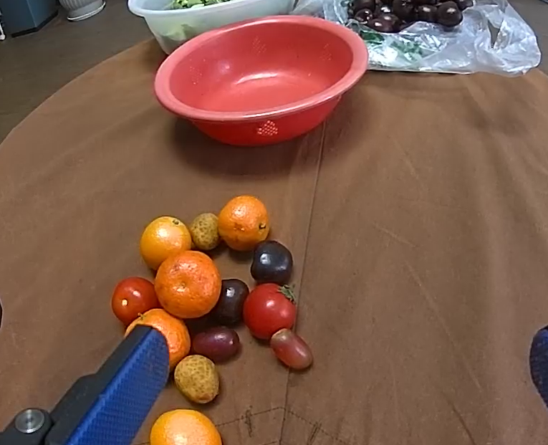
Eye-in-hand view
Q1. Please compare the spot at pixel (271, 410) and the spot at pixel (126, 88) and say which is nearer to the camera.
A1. spot at pixel (271, 410)

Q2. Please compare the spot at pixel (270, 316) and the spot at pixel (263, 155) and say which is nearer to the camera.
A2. spot at pixel (270, 316)

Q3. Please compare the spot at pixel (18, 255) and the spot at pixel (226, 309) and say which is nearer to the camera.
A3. spot at pixel (226, 309)

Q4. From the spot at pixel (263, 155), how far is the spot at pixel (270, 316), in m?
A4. 0.171

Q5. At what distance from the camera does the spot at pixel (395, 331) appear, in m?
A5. 0.254

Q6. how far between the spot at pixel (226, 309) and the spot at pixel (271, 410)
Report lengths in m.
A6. 0.066

